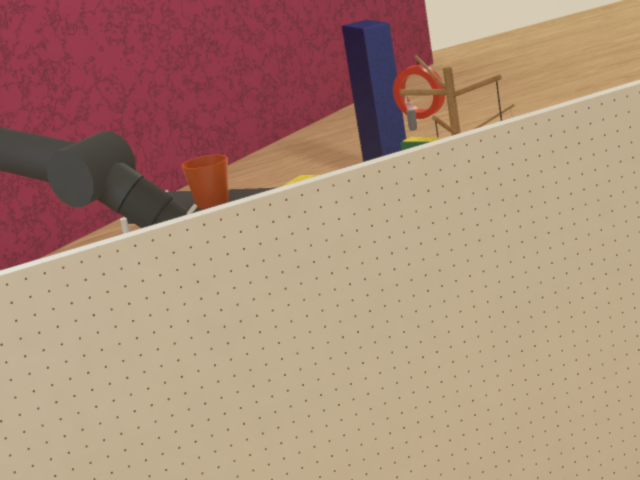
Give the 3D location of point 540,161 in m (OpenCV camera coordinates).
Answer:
(0.346, -0.123, 2.123)

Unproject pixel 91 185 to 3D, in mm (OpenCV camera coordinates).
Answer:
(-333, -79, 1969)

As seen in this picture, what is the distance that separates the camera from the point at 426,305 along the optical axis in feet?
6.828

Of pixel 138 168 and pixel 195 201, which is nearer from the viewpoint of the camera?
pixel 195 201

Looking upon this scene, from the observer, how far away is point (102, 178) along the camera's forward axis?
1982 millimetres

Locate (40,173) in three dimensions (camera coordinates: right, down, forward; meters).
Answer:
(-0.424, -0.101, 2.053)

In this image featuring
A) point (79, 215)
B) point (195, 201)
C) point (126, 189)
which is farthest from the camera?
point (79, 215)

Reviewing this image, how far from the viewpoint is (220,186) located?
2473 millimetres

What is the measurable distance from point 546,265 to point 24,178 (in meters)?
3.339

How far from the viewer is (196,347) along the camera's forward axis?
6.286 ft

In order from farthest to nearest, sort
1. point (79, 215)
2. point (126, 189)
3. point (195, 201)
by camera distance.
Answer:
1. point (79, 215)
2. point (195, 201)
3. point (126, 189)

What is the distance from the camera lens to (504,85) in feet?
22.079

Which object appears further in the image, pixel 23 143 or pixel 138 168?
pixel 138 168

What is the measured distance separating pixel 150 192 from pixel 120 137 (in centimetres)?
10.5

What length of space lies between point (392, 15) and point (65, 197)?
5.321m

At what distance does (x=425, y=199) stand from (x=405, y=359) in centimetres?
25.1

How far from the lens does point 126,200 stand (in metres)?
1.992

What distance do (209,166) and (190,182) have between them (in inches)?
2.09

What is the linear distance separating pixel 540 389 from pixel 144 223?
71.2cm

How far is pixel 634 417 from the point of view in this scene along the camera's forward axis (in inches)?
91.67

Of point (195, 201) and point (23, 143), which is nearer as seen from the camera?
point (23, 143)

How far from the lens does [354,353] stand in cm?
203.9

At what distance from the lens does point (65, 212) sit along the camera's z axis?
209.78 inches
